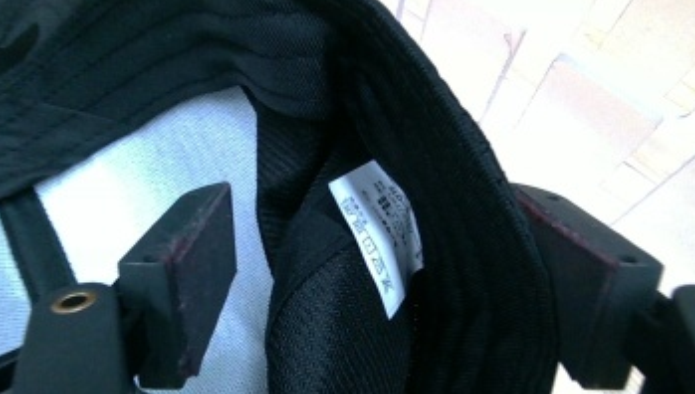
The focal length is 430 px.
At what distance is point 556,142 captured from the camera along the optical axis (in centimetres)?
12.4

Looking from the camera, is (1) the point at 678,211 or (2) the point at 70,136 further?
(2) the point at 70,136

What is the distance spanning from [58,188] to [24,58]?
0.04 meters

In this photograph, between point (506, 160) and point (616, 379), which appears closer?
point (616, 379)

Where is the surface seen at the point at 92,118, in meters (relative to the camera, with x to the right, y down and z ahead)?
(-0.086, -0.027, 0.143)

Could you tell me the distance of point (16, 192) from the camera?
0.14 m

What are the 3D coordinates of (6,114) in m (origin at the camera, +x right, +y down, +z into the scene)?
(-0.115, -0.028, 0.142)

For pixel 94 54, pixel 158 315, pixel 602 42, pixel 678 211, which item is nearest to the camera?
pixel 158 315

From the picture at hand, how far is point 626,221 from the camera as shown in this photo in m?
0.12

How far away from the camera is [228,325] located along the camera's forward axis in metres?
0.12

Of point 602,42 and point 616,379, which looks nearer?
point 616,379

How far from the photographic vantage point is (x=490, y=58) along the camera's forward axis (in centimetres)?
12.2

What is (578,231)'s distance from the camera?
0.255 ft

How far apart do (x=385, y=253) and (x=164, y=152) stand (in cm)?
9.7

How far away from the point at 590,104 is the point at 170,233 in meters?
0.10

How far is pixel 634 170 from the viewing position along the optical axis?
11.3 centimetres

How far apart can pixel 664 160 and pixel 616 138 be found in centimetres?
1.1

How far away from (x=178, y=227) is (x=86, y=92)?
0.09 m

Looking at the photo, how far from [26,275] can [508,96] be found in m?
0.15

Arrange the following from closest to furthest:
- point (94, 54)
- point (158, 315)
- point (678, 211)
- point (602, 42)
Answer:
point (158, 315), point (678, 211), point (94, 54), point (602, 42)

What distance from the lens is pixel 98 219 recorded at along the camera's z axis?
141 millimetres

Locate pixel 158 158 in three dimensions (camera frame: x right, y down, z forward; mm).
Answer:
(-65, -13, 146)

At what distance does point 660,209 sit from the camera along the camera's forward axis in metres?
0.11
